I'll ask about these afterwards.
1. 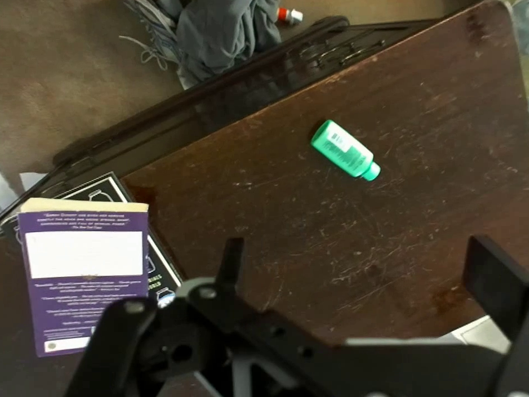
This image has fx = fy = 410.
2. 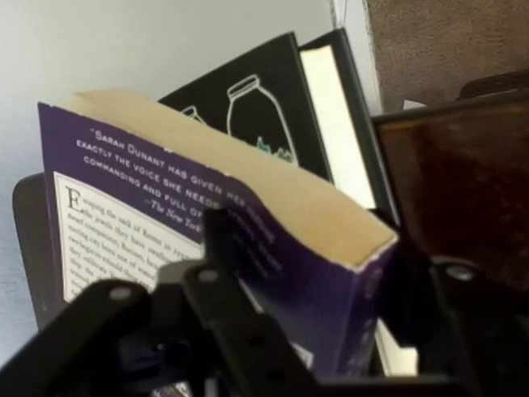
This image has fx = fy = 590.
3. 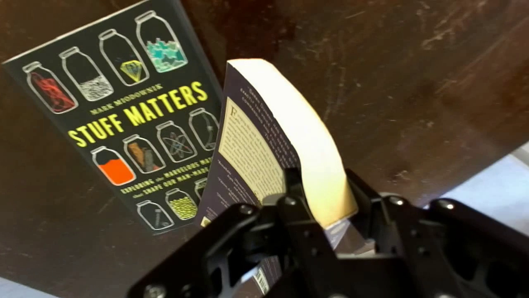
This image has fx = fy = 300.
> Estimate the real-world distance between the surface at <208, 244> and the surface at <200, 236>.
6 millimetres
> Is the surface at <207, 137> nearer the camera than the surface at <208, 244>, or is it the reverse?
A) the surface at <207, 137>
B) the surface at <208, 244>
B) the surface at <208, 244>
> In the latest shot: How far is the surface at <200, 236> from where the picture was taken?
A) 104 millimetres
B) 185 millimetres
A) 104 millimetres
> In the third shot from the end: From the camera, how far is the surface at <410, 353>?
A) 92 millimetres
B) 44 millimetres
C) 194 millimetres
A) 92 millimetres
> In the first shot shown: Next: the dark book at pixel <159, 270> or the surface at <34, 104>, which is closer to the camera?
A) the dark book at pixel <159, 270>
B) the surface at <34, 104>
A) the dark book at pixel <159, 270>
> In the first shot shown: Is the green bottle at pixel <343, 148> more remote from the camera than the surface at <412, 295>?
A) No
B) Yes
A) No
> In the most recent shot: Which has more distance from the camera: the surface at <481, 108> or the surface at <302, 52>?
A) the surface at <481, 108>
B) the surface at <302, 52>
A) the surface at <481, 108>
